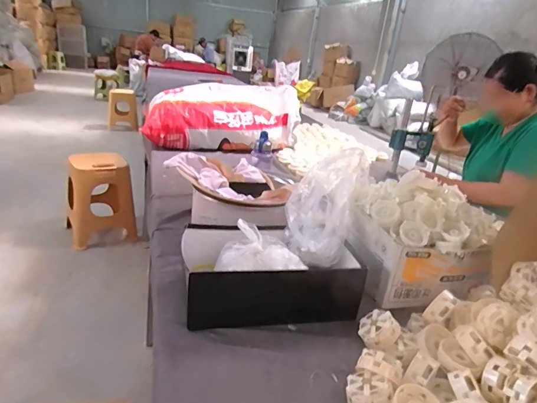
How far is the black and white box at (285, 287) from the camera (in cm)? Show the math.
Endpoints: (187, 280), (366, 269)
Physical size ≈ 35.6 cm
Size in the image = sqrt((366 - 187)^2 + (280 - 269)^2) = 179 px
Focal length ≈ 390 px
Distance = focal length * physical size / size in the image = 390 * 35.6 / 179 = 77.6 cm
